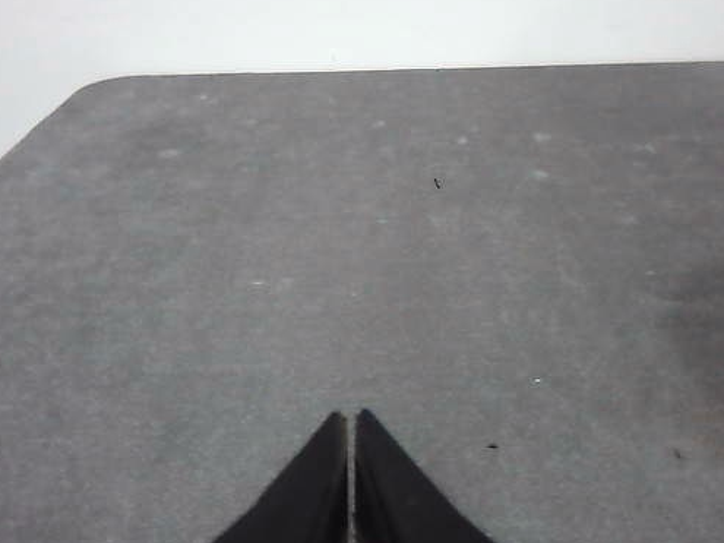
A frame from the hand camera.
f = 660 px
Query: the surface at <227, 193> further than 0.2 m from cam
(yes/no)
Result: Yes
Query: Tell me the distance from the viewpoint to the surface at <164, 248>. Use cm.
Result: 40.5 cm
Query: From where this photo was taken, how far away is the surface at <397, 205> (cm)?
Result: 44.8 cm
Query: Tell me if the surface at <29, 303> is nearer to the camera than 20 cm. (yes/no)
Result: No
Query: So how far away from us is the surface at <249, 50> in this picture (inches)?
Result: 26.8 in
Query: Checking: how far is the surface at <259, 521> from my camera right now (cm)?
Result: 8.4 cm
